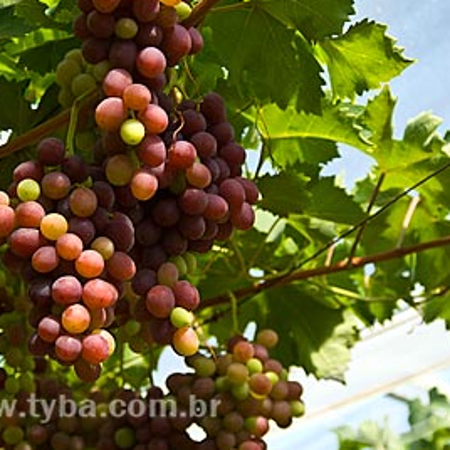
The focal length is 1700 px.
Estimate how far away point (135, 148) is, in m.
1.109
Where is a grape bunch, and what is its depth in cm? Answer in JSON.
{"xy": [237, 420], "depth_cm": 144.0}
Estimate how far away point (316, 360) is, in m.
1.662
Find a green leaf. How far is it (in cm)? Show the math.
Pixel: (264, 56)
Opposite edges: (214, 10), (318, 108)
Apparent size = √((318 - 214)² + (108 - 10)²) = 143 px
Actual size ≈ 11.2 cm
Depth = focal length × actual size / apparent size = 1700 × 11.2 / 143 = 133.1 cm
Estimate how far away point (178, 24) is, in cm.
115.7
